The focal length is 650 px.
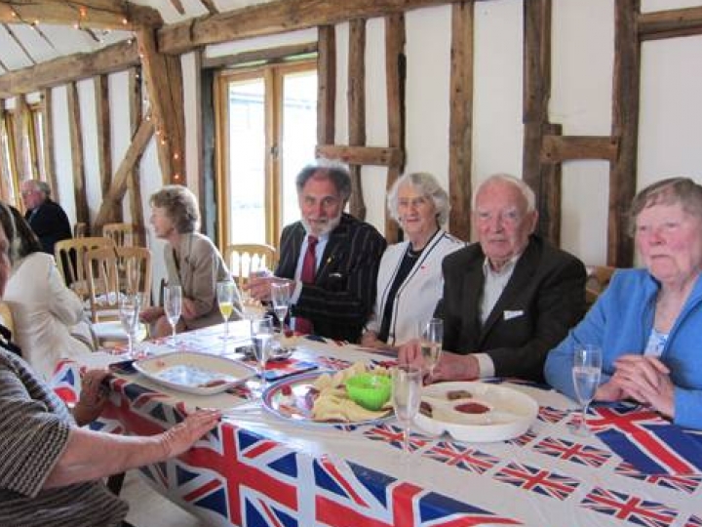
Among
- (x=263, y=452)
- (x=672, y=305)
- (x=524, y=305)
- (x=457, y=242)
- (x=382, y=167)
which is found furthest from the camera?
(x=382, y=167)

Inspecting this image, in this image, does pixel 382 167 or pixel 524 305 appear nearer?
pixel 524 305

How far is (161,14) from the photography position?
5.62 metres

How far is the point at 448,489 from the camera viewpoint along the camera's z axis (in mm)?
1229

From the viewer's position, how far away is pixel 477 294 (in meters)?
2.30

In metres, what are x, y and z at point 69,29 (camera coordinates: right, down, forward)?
(-2.82, -2.34, 6.49)

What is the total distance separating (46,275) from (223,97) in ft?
10.6

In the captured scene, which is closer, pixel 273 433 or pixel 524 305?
pixel 273 433

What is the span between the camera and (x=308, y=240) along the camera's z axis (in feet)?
9.74

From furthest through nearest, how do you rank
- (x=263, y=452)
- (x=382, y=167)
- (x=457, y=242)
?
(x=382, y=167), (x=457, y=242), (x=263, y=452)

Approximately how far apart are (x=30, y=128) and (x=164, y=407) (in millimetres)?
7499

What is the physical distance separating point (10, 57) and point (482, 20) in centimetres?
614

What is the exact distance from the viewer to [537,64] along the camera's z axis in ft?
11.4

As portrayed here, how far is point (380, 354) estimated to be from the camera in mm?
2168

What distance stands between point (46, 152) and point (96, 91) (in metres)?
1.48

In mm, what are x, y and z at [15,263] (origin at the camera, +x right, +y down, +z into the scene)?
(-1382, -2, 2653)

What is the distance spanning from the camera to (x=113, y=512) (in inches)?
60.7

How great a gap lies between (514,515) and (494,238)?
48.1 inches

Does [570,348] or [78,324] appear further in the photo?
[78,324]

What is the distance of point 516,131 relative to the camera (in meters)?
3.65

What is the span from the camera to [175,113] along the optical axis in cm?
581

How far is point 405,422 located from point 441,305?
3.71 feet

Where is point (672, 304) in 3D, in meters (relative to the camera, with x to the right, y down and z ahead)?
(0.86, 0.11, 1.78)
